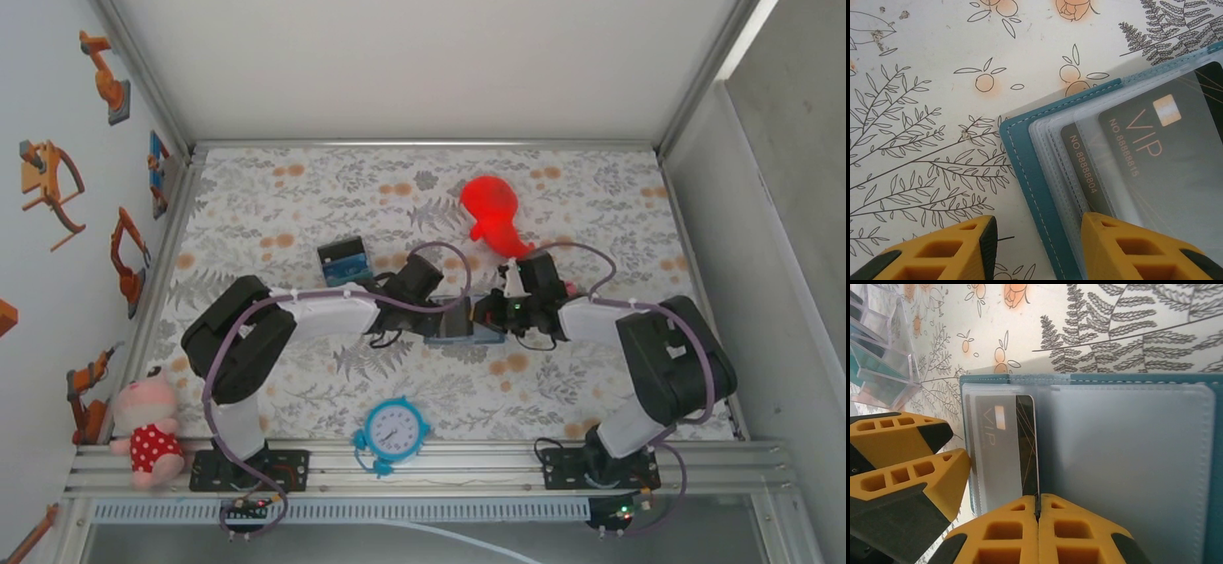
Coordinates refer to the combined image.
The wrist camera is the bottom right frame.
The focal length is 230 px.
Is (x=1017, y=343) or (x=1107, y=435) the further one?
(x=1017, y=343)

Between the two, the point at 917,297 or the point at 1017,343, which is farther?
the point at 917,297

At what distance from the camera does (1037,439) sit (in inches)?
3.92

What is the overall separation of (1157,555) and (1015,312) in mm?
120

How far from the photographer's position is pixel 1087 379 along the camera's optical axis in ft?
0.27

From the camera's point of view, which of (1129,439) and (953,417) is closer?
(1129,439)

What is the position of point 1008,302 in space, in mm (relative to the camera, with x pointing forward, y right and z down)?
(121, -15, -64)

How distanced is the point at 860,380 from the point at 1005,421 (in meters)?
0.23

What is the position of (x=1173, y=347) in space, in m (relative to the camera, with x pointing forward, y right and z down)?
(0.071, 0.043, -0.024)

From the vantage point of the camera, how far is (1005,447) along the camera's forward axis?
111mm

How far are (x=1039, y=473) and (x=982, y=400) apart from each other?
49 millimetres

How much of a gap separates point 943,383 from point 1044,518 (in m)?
0.15

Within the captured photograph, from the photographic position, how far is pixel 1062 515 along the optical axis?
73 mm

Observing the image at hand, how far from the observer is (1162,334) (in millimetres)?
73

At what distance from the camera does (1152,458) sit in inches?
2.74

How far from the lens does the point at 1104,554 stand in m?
0.06

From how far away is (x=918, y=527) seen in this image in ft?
0.40
